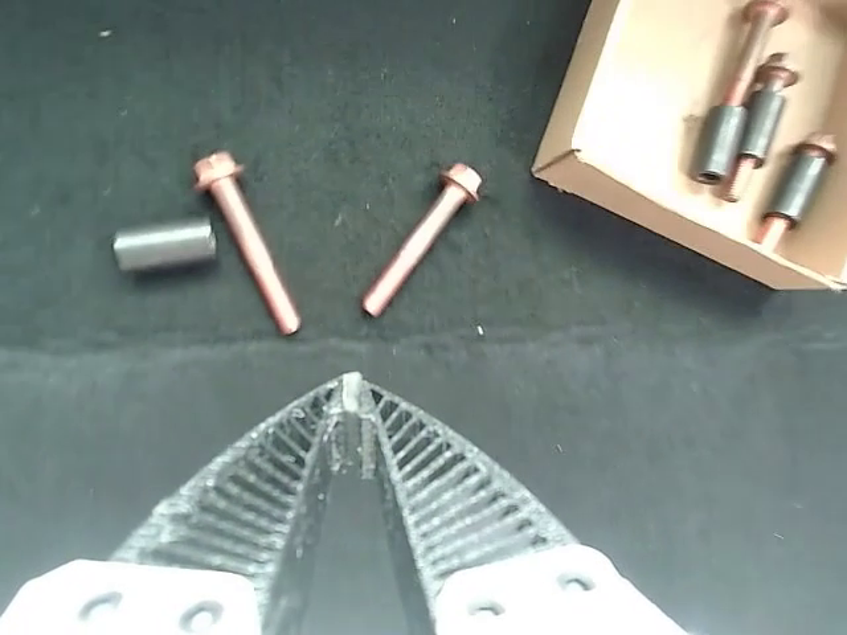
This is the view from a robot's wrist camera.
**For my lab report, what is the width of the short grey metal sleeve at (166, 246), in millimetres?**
15 millimetres.

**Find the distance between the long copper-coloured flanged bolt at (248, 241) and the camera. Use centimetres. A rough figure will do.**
22 centimetres.

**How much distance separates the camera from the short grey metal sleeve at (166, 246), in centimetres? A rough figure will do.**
22 centimetres.

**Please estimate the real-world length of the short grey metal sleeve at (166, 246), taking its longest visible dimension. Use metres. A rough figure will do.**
0.04 metres.

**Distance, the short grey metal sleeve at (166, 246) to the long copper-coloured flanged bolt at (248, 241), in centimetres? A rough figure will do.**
3 centimetres.

